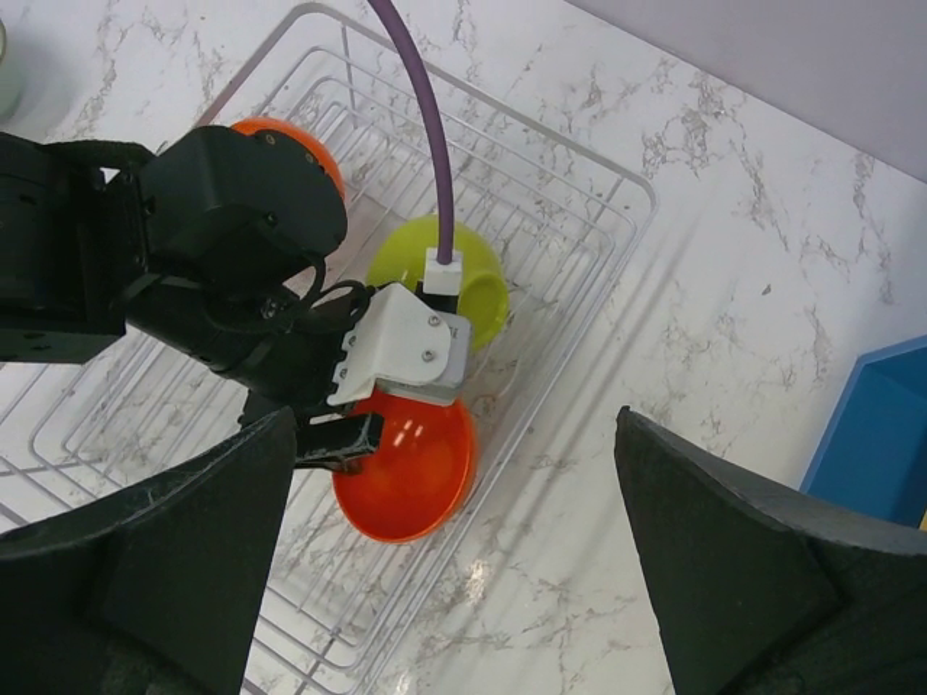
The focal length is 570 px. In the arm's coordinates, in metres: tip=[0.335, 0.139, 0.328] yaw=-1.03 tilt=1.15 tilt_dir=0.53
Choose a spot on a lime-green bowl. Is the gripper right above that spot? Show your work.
Lime-green bowl: pixel (487, 290)
Where the gripper would land: (449, 479)
Offset right in the image ≈ 0.025 m
Offset up in the image ≈ 0.121 m
Image right, in the arm's axes = (cos(yaw), sin(yaw)) = (cos(-1.03), sin(-1.03)) = (0.515, -0.857)
Image up, in the arm's axes = (-sin(yaw), cos(yaw)) = (0.857, 0.515)
Move = offset right × image right + offset up × image up = 0.025 × (0.515, -0.857) + 0.121 × (0.857, 0.515) = (0.117, 0.041) m
Goal = tip + move = (0.335, 0.139) + (0.117, 0.041) = (0.452, 0.180) m
Length of the move = √(0.117² + 0.041²) = 0.124 m
Lined up (within 0.02 m)? 0.124 ≥ 0.02, so no
